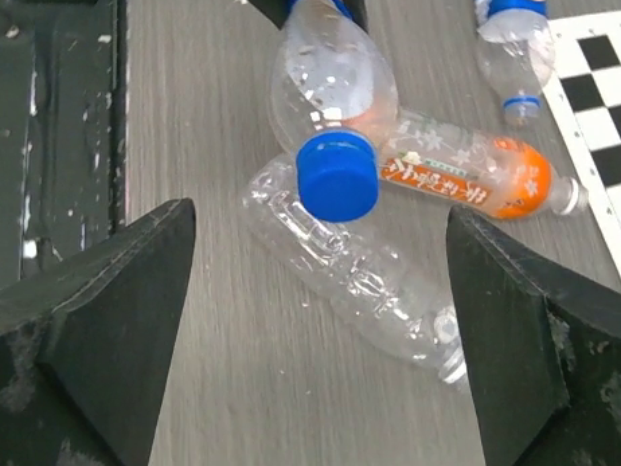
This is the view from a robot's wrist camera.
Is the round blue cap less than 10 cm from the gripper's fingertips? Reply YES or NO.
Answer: YES
